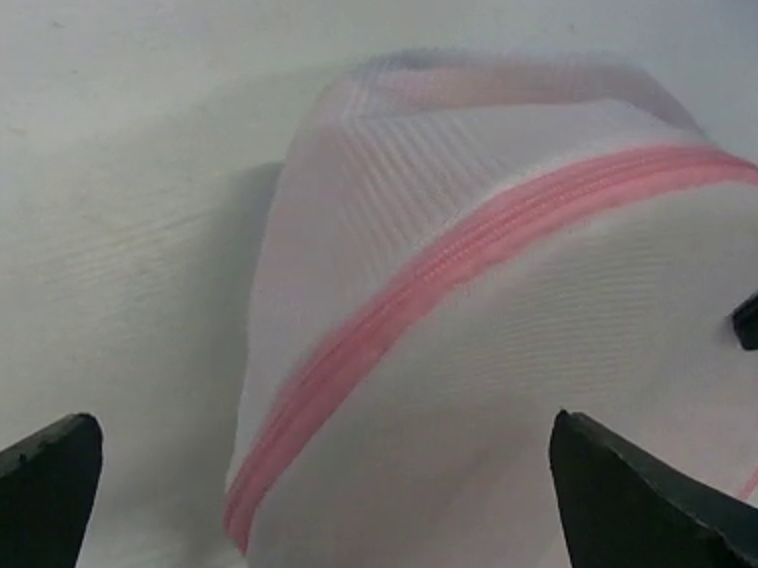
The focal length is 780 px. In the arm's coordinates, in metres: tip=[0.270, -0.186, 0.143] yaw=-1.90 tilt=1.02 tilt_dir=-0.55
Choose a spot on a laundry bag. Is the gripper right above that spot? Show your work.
Laundry bag: pixel (527, 347)
Where the gripper would land: (334, 418)
Offset right in the image: about 0.038 m
Offset up in the image: about 0.014 m
Image right, in the arm's axes = (cos(yaw), sin(yaw)) = (cos(-1.90), sin(-1.90)) = (-0.323, -0.946)
Image up, in the arm's axes = (-sin(yaw), cos(yaw)) = (0.946, -0.323)
Move = offset right * image right + offset up * image up = 0.038 * (-0.323, -0.946) + 0.014 * (0.946, -0.323) = (0.001, -0.040) m
Goal = tip + move = (0.270, -0.186) + (0.001, -0.040) = (0.271, -0.226) m
Length of the move = sqrt(0.001^2 + (-0.040)^2) = 0.040 m
Lined up (within 0.02 m)? 0.040 >= 0.02, so no
